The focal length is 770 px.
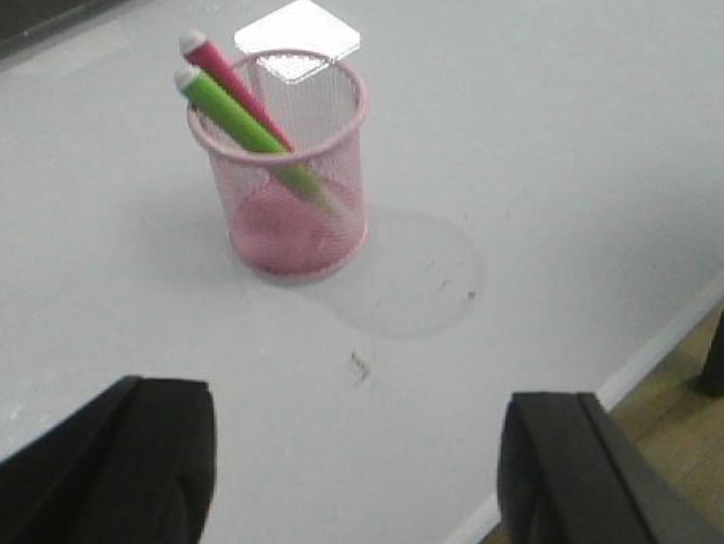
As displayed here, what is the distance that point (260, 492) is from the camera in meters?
0.366

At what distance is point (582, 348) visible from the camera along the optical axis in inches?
15.87

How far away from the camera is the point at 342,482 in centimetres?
36.6

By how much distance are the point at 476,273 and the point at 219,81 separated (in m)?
0.173

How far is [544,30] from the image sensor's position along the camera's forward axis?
0.571 meters

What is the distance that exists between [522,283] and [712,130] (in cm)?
17.8

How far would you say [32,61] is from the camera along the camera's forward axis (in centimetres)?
57.8

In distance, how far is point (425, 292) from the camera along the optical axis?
43.1 cm

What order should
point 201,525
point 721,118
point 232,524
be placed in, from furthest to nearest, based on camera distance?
point 721,118 → point 232,524 → point 201,525

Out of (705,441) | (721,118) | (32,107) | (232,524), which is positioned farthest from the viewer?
(705,441)

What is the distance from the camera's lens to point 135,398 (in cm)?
10.8

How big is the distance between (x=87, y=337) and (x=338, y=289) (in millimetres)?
138

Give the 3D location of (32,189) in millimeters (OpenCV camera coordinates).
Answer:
(-209, -52, 496)

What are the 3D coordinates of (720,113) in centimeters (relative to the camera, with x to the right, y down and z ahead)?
(23.3, -10.3, 50.6)

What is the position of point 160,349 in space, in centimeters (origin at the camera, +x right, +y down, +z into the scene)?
(-10.7, 4.1, 41.7)

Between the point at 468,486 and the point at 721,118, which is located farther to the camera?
the point at 721,118

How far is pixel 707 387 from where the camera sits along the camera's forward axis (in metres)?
1.193

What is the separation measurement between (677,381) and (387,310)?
0.936 metres

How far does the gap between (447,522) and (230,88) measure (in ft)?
0.771

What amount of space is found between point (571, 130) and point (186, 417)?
1.458 ft

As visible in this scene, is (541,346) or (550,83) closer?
(541,346)

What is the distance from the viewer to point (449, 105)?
1.724ft

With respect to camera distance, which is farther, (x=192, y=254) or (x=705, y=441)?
(x=705, y=441)
